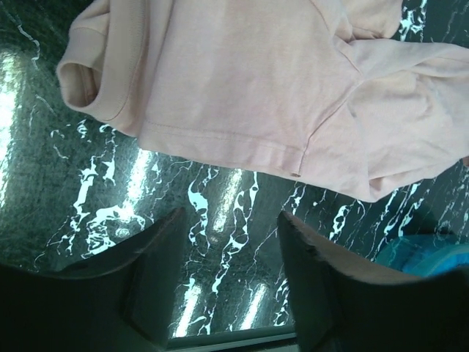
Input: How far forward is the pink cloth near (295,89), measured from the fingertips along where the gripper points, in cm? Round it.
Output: 15 centimetres
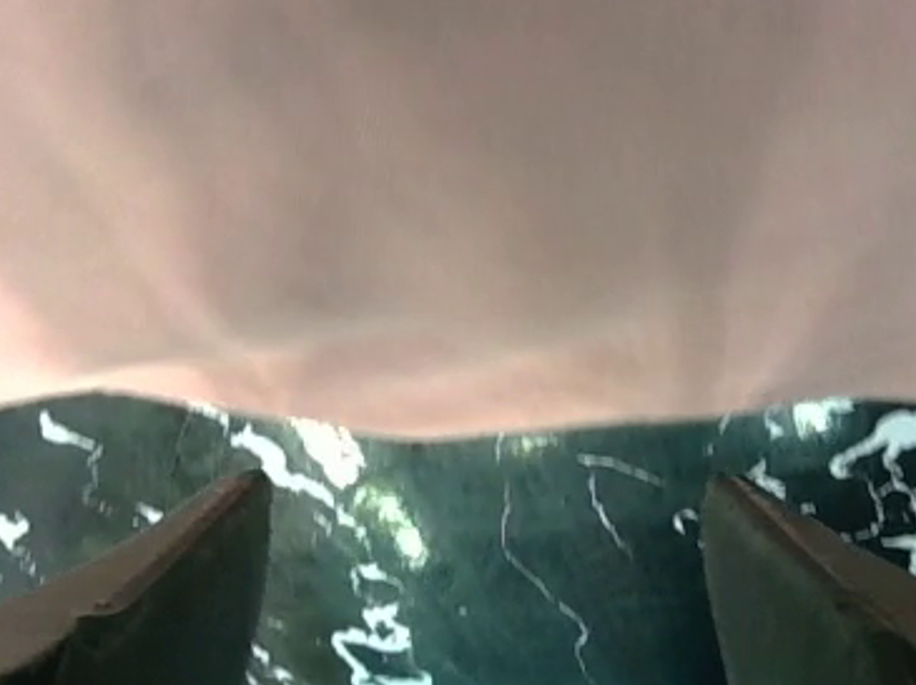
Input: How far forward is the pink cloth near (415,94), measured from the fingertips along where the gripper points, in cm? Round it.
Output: 3 centimetres
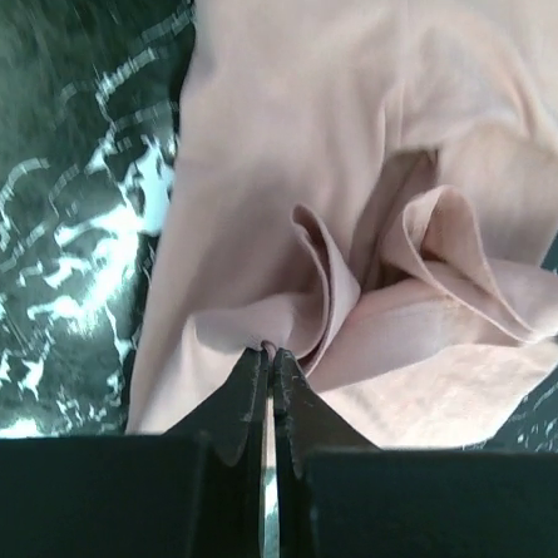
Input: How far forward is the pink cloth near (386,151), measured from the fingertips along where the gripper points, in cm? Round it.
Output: 10 centimetres
